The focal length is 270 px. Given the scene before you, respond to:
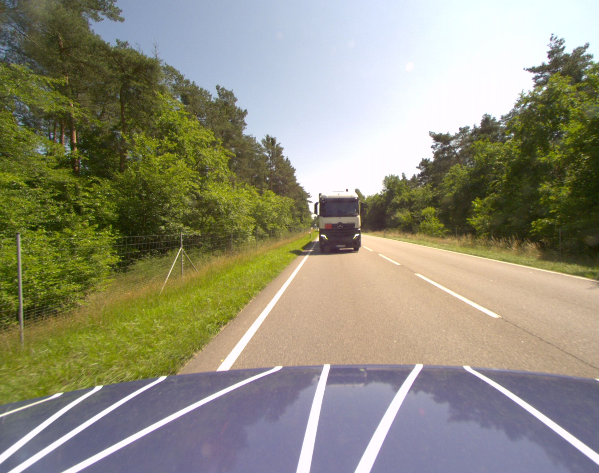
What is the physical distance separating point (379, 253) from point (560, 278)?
27.6ft

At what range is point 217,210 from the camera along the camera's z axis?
58.5 ft

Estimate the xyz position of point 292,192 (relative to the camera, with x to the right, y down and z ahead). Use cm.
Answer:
(-149, -1115, 6891)

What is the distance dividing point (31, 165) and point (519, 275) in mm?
16463

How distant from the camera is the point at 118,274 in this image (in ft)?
41.5

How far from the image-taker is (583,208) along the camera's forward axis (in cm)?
1136

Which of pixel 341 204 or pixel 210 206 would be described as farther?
pixel 210 206

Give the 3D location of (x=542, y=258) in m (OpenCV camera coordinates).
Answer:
(10.24, 0.95, 10.51)

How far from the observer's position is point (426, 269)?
365 inches

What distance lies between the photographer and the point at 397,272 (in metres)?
9.04

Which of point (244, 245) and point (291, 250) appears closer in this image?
point (291, 250)

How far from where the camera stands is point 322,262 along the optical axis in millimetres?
12489

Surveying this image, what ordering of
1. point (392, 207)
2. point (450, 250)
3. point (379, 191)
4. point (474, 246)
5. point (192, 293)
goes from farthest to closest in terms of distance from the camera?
1. point (379, 191)
2. point (392, 207)
3. point (474, 246)
4. point (450, 250)
5. point (192, 293)

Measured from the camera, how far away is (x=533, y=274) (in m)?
7.69

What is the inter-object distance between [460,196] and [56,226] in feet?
101

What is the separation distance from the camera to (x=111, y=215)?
12539mm

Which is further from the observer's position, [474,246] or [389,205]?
[389,205]

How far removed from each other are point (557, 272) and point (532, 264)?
1.51m

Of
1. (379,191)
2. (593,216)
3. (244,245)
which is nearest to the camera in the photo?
(593,216)

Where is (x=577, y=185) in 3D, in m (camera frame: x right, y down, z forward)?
(13.05, -2.36, 11.44)

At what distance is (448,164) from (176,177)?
152ft

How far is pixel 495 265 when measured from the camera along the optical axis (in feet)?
30.6

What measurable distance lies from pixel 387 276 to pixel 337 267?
108 inches
